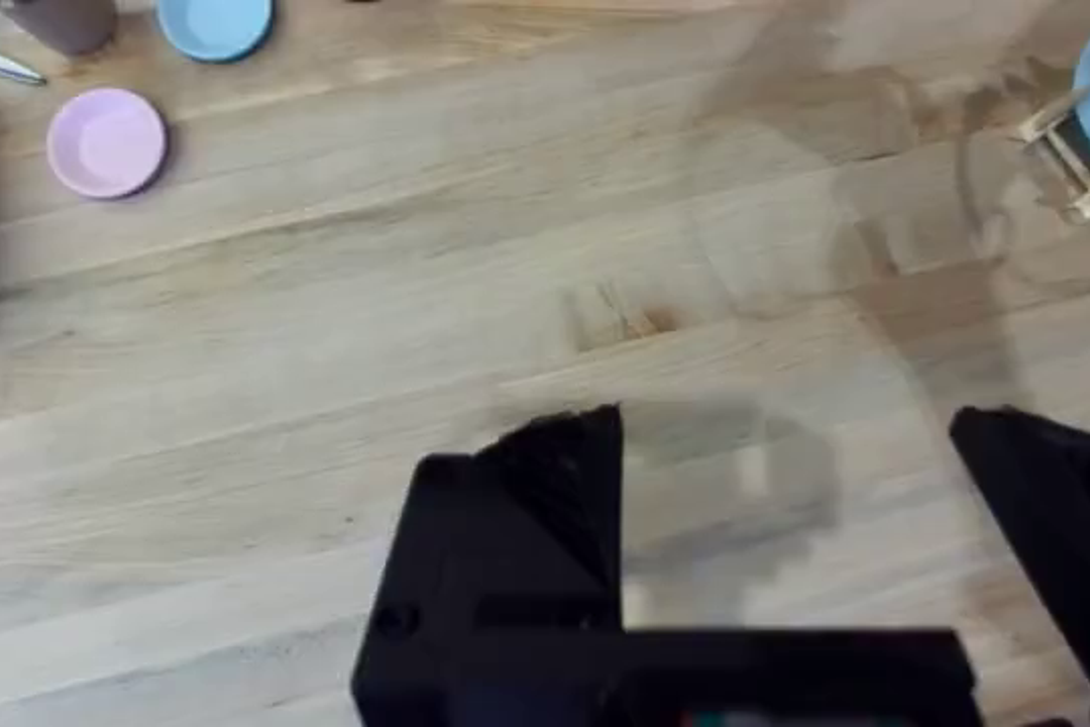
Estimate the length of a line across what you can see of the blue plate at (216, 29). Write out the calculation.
Physical size ≈ 7.4 cm
Opposite edges: (164, 31), (267, 31)
Apparent size = 267 - 164 = 103 px
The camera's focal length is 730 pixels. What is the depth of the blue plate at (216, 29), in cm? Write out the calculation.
Depth = focal length × physical size / apparent size = 730 × 7.4 / 103 = 52.4 cm
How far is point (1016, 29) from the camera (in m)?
0.554
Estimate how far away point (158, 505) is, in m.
0.498
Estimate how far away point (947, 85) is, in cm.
54.8
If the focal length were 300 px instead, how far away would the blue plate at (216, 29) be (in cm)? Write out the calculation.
Depth = focal length × physical size / apparent size = 300 × 7.4 / 103 = 21.6 cm
